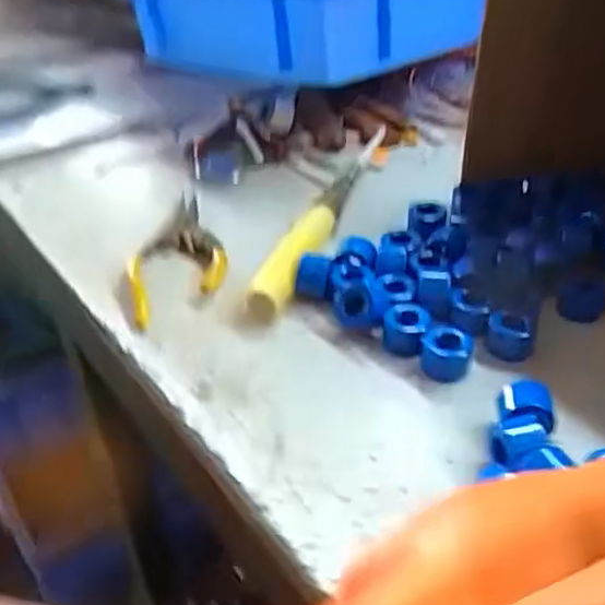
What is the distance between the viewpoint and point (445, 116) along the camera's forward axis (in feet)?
2.37

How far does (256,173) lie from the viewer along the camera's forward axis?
2.019 feet

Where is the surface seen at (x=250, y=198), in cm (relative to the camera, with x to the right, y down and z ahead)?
(-4.3, -8.6, 61.2)

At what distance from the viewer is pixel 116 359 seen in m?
0.44

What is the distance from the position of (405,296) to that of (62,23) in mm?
803

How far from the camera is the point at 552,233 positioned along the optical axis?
48.3 centimetres

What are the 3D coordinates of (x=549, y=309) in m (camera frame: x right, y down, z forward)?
(0.149, 0.004, 0.442)

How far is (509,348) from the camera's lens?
409 millimetres

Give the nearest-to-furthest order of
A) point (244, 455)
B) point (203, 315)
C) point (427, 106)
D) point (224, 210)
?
1. point (244, 455)
2. point (203, 315)
3. point (224, 210)
4. point (427, 106)

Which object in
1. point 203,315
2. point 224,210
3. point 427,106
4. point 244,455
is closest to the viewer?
point 244,455

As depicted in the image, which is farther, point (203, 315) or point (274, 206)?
point (274, 206)

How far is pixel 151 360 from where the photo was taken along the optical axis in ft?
1.36

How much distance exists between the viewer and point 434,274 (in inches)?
17.31

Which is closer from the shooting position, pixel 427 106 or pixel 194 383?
pixel 194 383

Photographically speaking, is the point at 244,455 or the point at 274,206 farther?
the point at 274,206

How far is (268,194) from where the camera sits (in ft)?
2.01

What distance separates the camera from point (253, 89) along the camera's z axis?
2.514 feet

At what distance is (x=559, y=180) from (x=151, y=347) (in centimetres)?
32.8

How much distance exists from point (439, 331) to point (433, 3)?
0.48 metres

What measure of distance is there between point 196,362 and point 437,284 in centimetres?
14.8

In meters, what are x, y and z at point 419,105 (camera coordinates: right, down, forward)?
(0.110, -0.184, 0.691)

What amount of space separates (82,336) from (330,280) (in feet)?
0.57

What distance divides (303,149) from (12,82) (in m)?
0.39
